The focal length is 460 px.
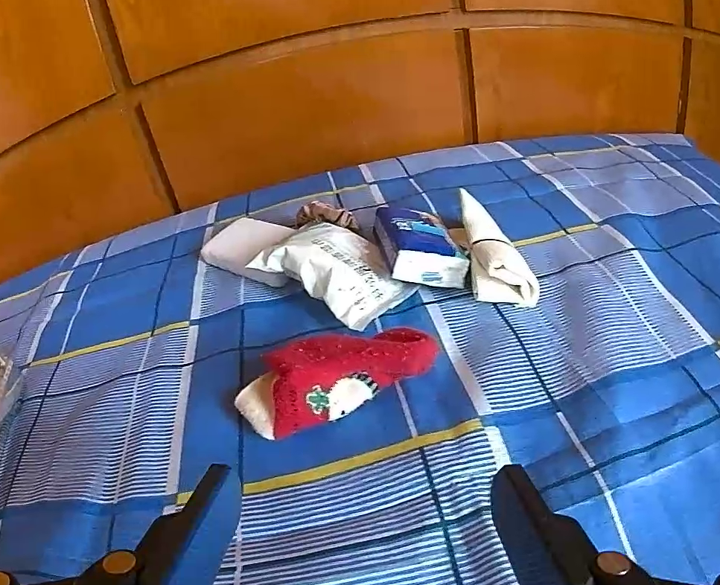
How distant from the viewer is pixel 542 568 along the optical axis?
0.072 metres

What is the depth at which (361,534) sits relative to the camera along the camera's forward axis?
188 millimetres

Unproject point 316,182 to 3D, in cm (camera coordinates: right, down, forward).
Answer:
(-4.9, -12.5, 50.7)

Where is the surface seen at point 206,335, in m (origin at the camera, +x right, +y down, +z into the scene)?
(-0.114, 0.030, 0.327)

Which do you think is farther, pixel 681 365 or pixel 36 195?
pixel 36 195

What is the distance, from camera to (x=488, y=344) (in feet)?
0.899

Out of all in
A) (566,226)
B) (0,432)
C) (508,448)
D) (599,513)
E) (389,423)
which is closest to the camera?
(599,513)

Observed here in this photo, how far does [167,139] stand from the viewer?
19.31 inches

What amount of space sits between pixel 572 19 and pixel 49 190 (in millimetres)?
706

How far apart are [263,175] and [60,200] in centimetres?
27.0

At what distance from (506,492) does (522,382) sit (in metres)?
0.158

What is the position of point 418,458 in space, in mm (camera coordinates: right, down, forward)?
(29, 82, 216)

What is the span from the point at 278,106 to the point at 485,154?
0.245 metres

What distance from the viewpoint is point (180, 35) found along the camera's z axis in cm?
42.2

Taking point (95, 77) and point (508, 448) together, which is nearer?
point (508, 448)

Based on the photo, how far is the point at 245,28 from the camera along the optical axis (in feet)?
1.428

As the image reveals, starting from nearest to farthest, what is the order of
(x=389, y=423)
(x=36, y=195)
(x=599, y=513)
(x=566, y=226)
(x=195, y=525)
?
1. (x=195, y=525)
2. (x=599, y=513)
3. (x=389, y=423)
4. (x=566, y=226)
5. (x=36, y=195)

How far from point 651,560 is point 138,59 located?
605 millimetres

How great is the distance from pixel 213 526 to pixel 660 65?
0.769 metres

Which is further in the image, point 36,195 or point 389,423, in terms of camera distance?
point 36,195

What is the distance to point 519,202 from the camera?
409 millimetres

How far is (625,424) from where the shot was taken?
20.6cm

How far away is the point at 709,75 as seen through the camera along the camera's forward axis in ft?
1.747
